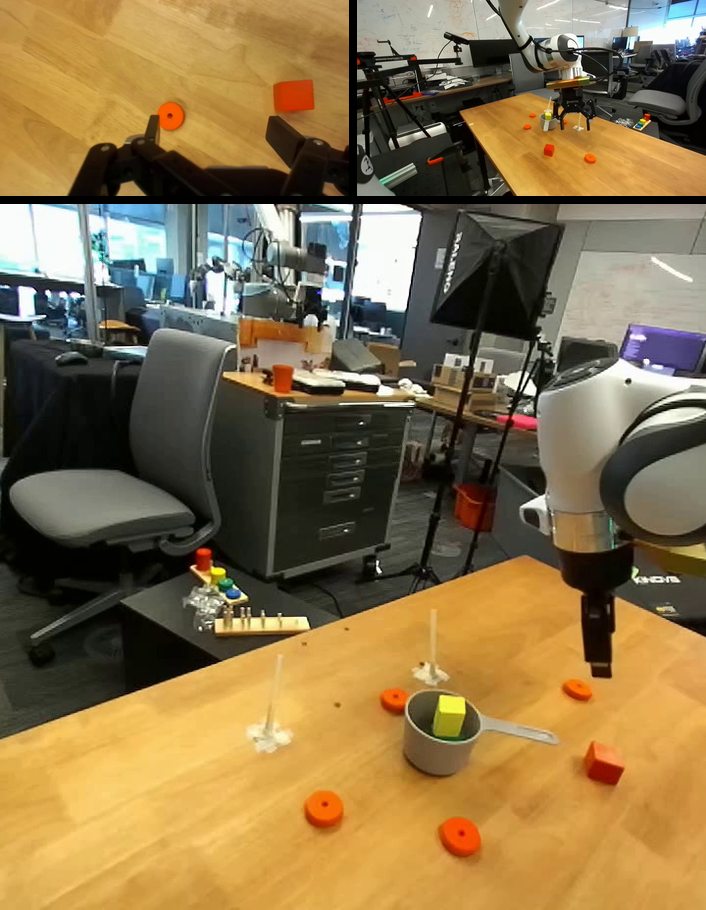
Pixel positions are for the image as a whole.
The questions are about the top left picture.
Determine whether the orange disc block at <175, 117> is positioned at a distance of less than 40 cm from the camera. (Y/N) Y
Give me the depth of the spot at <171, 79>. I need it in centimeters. Roughly 27.6 cm
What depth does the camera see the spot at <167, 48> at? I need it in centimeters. Roughly 27.8 cm
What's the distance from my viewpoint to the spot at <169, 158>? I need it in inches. Roughly 3.7 in
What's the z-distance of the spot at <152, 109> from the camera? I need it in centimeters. Roughly 28.0 cm
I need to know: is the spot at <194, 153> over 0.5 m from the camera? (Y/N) N
